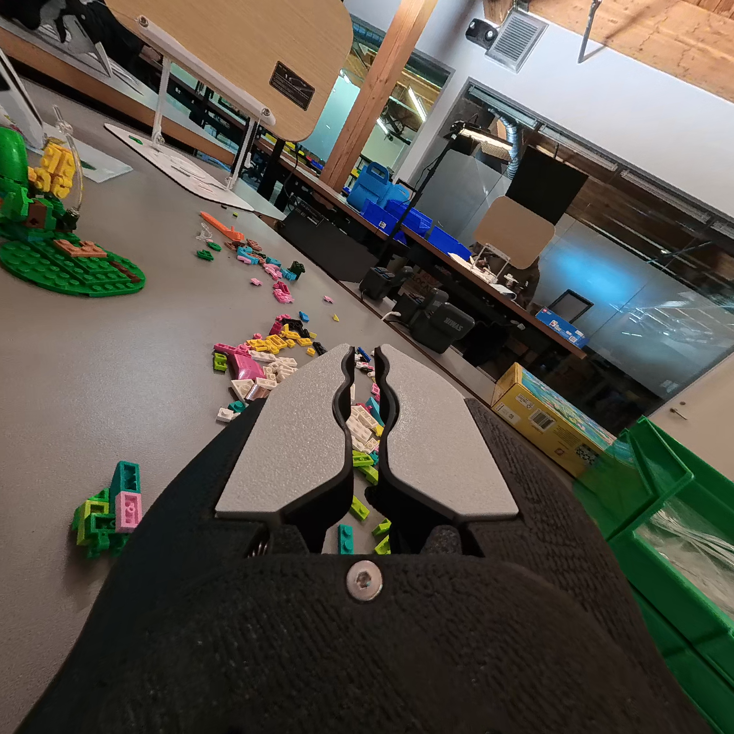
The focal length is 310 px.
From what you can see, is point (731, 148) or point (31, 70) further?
point (731, 148)

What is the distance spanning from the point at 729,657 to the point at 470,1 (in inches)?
198.61

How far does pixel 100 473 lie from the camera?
0.133 meters

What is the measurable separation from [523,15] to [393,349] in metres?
4.745

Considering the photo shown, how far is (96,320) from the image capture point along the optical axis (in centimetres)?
19.6

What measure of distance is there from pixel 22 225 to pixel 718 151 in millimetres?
4435

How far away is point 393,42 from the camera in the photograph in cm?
239.8

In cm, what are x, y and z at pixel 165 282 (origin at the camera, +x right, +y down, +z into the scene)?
(-17.7, -7.4, 27.1)

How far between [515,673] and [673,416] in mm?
4436

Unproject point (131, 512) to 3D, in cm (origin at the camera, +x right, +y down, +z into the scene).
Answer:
(-9.1, 5.6, 11.9)

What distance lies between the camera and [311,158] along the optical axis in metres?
3.947

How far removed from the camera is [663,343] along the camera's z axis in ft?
10.231

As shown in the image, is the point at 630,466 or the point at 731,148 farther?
the point at 731,148

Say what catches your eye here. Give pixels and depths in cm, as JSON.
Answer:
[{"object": "loose coloured plastic bricks", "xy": [274, 345], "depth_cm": 28.1}]

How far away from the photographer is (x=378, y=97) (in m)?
2.547

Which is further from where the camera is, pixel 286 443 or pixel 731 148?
pixel 731 148

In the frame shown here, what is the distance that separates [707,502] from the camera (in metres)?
0.349

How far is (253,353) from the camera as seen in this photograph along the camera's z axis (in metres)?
0.254
